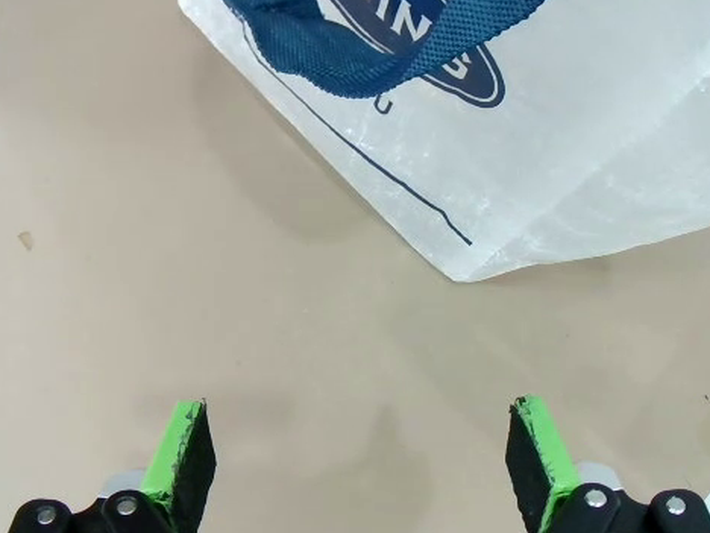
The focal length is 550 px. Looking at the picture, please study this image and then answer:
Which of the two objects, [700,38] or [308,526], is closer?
[700,38]

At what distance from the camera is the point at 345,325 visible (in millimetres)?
279

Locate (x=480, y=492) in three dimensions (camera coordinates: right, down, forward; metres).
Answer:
(0.066, 0.120, 0.270)

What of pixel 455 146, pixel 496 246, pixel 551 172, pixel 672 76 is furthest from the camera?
pixel 496 246

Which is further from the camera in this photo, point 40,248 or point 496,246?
point 40,248

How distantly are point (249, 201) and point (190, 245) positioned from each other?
1.53 inches

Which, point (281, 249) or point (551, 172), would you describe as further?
point (281, 249)

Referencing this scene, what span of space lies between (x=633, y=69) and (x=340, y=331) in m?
0.191

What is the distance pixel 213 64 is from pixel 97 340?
0.168 metres

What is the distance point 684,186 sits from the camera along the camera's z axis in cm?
15.3

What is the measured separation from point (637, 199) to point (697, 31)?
72 mm

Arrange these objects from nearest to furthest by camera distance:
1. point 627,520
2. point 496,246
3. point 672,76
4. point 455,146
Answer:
point 627,520
point 672,76
point 455,146
point 496,246

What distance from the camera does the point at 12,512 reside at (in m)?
0.245

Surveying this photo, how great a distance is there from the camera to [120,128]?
287 mm

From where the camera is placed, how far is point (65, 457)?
0.254 m

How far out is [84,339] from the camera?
0.873 ft

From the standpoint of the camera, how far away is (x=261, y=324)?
27.6 cm

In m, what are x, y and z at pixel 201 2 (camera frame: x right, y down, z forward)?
(-0.089, -0.152, 0.283)

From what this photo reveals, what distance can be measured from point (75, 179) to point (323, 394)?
182mm

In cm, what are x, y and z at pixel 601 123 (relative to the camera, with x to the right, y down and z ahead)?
(7.4, -4.4, 15.1)

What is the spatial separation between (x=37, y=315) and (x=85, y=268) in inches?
1.54

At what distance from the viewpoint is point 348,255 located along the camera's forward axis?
285 millimetres

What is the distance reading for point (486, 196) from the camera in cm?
21.8
